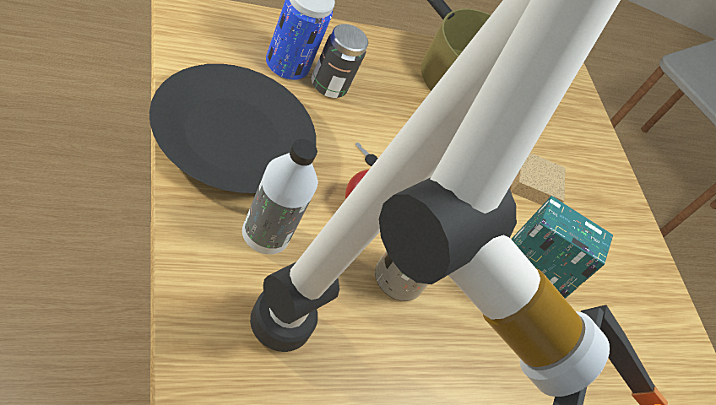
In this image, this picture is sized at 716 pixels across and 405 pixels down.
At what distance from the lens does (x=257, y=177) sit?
103.7 cm

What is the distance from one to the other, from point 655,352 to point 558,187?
0.295 metres

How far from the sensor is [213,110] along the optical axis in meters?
1.088

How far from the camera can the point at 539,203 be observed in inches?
47.98

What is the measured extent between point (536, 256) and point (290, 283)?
0.358m

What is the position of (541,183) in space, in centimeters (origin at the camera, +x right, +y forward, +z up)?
(30.0, 120.8, 3.1)

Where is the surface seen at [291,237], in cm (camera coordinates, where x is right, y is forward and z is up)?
(-8.8, 98.8, -4.7)

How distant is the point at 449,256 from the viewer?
1.433 ft

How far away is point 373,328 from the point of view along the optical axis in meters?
0.969

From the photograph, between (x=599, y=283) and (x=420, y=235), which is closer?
(x=420, y=235)

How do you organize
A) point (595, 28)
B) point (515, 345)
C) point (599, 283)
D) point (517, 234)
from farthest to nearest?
point (599, 283), point (517, 234), point (515, 345), point (595, 28)

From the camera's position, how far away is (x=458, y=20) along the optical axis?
132.3 centimetres

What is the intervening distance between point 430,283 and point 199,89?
72.8cm

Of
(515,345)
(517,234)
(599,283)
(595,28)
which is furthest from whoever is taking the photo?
(599,283)

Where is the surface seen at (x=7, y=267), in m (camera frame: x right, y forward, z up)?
(-0.788, 1.662, -0.147)

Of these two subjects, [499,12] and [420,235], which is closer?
[420,235]

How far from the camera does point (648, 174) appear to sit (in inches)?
106.09

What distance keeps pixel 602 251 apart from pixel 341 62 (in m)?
0.472

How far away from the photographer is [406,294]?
993mm

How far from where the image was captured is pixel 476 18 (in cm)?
133.2

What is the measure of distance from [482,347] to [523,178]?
317 millimetres

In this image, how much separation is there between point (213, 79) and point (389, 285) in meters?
0.411
